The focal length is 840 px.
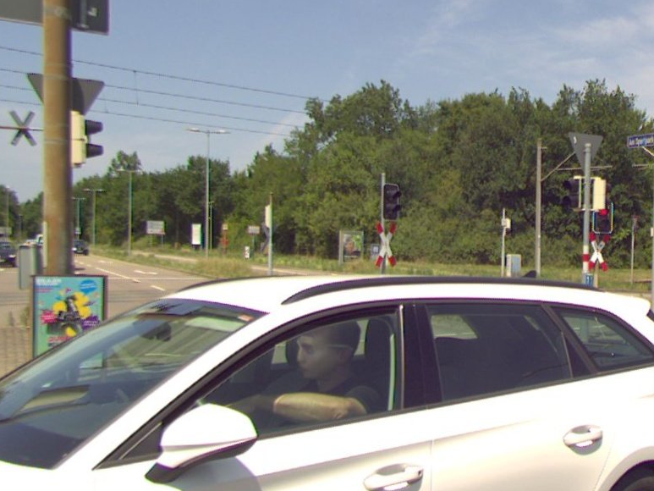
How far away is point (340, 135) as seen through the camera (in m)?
76.7

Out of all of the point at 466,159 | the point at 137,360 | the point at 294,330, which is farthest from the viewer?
the point at 466,159

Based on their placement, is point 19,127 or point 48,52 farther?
point 19,127

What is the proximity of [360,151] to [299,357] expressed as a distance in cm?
7240

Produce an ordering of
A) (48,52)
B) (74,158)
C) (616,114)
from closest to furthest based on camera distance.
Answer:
(48,52)
(74,158)
(616,114)

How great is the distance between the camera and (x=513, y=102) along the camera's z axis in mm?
61651

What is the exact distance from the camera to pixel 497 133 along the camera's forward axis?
60799 millimetres

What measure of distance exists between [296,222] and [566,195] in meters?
63.6

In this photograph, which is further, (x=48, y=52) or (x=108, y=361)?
(x=48, y=52)

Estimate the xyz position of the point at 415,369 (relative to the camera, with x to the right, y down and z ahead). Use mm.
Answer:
(502, 662, 4651)

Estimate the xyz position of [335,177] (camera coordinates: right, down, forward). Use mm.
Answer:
(969, -5581, 73055)

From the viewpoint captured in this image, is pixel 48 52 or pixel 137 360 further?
pixel 48 52

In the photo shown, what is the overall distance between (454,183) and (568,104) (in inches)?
421

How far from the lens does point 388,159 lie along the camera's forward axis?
66.3m

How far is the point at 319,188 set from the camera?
244 ft

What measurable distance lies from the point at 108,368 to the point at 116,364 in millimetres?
70

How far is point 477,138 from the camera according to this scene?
6144 cm

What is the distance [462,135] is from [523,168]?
18.1ft

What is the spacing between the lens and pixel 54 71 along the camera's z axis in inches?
343

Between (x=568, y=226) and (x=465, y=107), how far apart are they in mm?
19208

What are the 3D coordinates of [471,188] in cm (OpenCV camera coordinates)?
(1055, -402, 6038)

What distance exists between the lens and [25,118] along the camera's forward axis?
32.7 m

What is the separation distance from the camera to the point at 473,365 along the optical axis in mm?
4458
